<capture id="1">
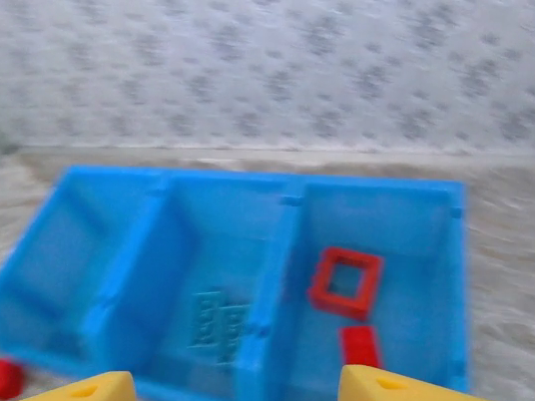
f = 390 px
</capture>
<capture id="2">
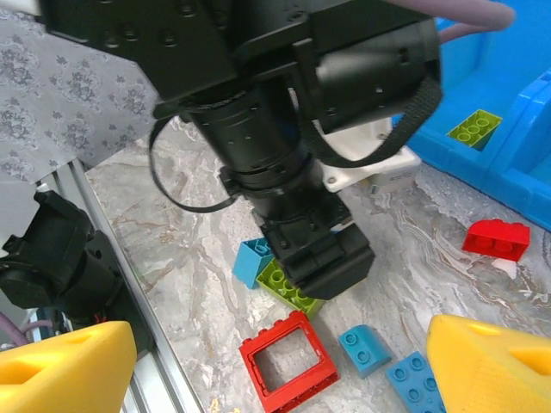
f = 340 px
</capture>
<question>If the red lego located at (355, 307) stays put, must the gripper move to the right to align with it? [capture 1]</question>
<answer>Yes.</answer>
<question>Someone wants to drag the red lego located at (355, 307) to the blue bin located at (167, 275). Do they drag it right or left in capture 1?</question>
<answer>Left.</answer>
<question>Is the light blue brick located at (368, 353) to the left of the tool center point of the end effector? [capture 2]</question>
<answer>No.</answer>
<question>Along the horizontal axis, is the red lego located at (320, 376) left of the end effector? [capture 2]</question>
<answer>No.</answer>
